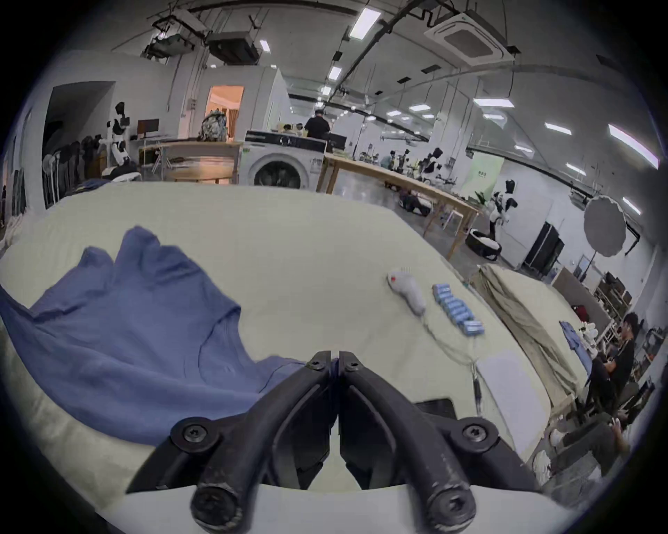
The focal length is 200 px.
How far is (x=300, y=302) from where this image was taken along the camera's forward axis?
332mm

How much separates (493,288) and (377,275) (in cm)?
120.4

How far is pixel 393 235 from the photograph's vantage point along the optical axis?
71.9 cm

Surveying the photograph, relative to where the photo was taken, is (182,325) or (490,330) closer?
(182,325)

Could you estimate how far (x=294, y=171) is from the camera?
1.330m

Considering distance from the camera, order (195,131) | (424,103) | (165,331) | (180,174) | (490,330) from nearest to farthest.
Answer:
1. (165,331)
2. (490,330)
3. (180,174)
4. (195,131)
5. (424,103)

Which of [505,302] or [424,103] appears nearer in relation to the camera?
[505,302]

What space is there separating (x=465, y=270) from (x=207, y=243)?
2.714m

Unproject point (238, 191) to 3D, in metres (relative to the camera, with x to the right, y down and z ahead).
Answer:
(-0.403, -0.319, 0.736)

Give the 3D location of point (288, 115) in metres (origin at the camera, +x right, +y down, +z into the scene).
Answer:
(-1.842, -6.118, 6.305)

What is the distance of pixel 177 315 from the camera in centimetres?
23.5

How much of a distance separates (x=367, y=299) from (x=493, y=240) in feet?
12.805

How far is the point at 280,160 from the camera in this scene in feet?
4.102

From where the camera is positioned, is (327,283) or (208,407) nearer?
(208,407)

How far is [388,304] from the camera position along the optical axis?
0.384 m

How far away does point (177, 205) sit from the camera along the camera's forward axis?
521mm

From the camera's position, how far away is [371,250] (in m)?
0.563

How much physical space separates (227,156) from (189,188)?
0.827m

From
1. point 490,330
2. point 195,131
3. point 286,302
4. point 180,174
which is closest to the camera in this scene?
point 286,302

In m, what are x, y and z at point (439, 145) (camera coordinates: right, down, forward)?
(3.354, -3.891, 4.950)

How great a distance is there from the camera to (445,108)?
4359 millimetres

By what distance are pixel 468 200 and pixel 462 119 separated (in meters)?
3.390

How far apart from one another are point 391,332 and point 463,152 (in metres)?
7.414
